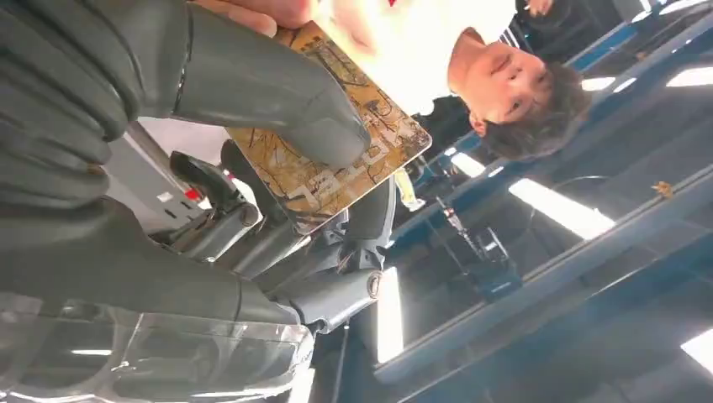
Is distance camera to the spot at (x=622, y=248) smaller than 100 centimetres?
No
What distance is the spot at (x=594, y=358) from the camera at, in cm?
191 centimetres
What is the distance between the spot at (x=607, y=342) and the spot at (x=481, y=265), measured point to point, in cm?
75 centimetres
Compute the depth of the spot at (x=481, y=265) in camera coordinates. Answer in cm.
221 centimetres
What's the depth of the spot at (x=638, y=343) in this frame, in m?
1.81 metres
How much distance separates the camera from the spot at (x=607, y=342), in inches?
76 inches
